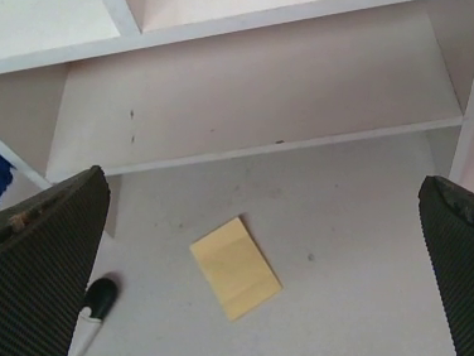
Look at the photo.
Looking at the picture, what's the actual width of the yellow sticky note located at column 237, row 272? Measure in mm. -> I'd estimate 50 mm.
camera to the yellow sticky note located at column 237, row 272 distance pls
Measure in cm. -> It's about 43.3 cm away.
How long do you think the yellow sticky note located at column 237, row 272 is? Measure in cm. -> About 7.5 cm.
